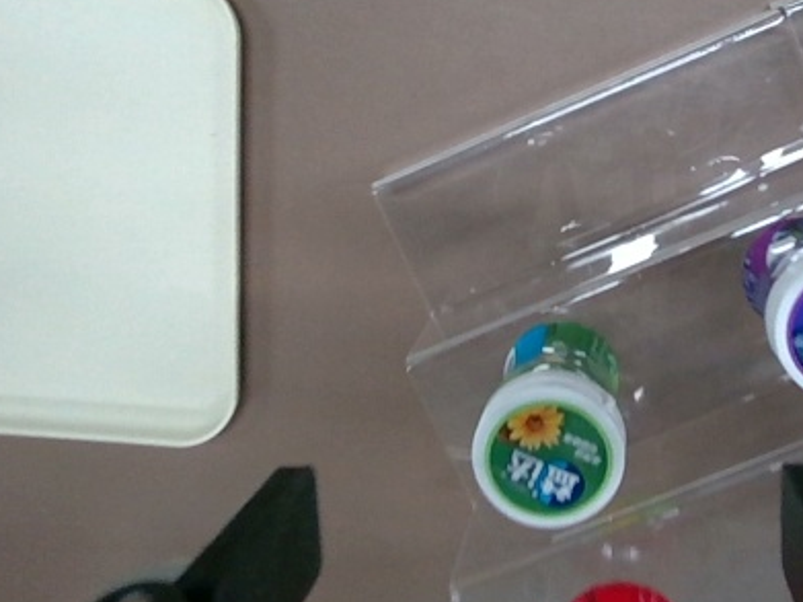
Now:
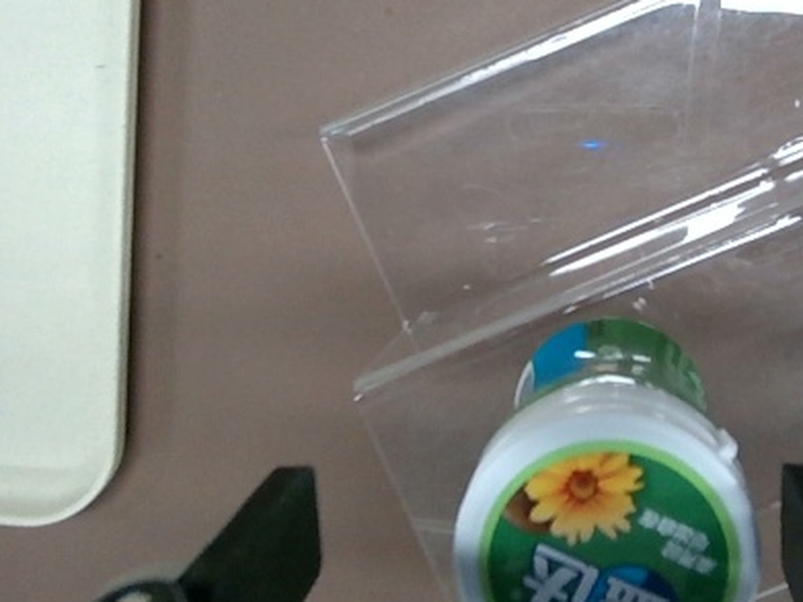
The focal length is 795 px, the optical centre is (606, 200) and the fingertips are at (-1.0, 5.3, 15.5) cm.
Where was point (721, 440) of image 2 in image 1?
[606, 400]
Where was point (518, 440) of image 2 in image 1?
[503, 400]
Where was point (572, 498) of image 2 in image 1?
[529, 428]
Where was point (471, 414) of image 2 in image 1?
[479, 375]
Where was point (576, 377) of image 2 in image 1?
[538, 362]
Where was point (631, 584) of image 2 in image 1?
[559, 469]
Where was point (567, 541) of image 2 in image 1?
[528, 448]
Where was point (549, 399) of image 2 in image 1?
[521, 378]
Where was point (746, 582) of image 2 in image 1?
[616, 468]
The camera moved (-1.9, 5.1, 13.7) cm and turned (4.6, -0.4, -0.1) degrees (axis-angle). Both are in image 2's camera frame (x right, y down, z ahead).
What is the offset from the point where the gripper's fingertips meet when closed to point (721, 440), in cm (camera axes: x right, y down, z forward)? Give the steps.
In image 1: (606, 400)
Lens distortion: small
Without the rotation = (606, 400) rotated by (-4.6, 0.4, 0.1) degrees = (611, 469)
Parallax in x = 611 - 721 = -110 px
Pixels from centre = 611 - 606 = 5 px
Depth = (focal length * move right - pixels from centre * move ahead) / parallax = (795 * (-1.9) - 5 * 13.7) / (-110) = (-1510.5 - 68.5) / (-110) = -1579 / (-110) = 14.4 cm
Right of the camera = (x - centre x) * depth / focal length = (721 - 606) * 14.4 / 795 = 2.1 cm
Down from the camera = (y - centre y) * depth / focal length = (440 - 200) * 14.4 / 795 = 4.3 cm
From the fingertips = (right, down, depth) - fingertips = (2.1, 4.3, 14.4) - (-1.0, 5.3, 15.5) = (3.1, -1.0, -1.1) cm
Between the fingers? maybe
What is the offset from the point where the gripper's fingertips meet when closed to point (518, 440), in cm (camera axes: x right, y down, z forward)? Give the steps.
In image 1: (503, 400)
Lens distortion: small, but there's too little parallax to triangulate reliably
Depth: about 14.1 cm
Right of the camera = (x - centre x) * depth / focal length = (518 - 606) * 14.1 / 795 = -1.6 cm
Down from the camera = (y - centre y) * depth / focal length = (440 - 200) * 14.1 / 795 = 4.3 cm
From the fingertips = (right, down, depth) - fingertips = (-1.6, 4.3, 14.1) - (-1.0, 5.3, 15.5) = (-0.6, -1.0, -1.4) cm
Between the fingers? maybe
